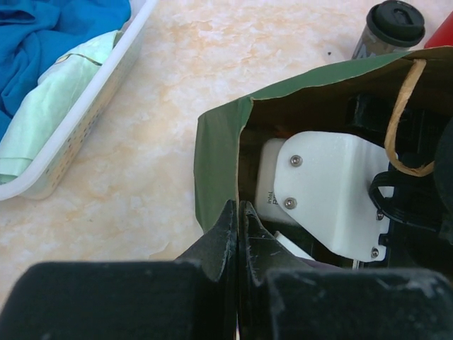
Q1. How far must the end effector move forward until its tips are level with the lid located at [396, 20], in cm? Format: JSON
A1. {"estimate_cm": 36.6}

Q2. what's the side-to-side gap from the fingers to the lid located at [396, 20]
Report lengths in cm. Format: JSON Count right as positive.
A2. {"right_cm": 22.6}

